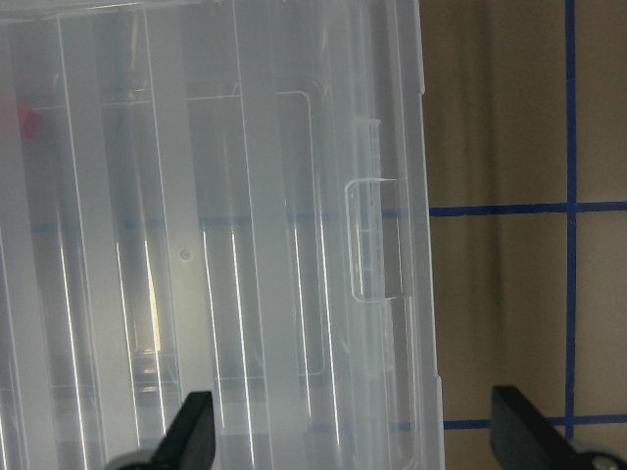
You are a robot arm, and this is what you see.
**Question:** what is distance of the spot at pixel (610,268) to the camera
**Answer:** 497 millimeters

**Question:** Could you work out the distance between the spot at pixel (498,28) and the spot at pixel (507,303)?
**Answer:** 296 millimeters

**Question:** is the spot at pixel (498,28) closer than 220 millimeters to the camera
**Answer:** nope

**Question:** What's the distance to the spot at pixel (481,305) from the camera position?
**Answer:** 502 millimeters

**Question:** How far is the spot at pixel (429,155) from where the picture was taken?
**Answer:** 490 millimeters

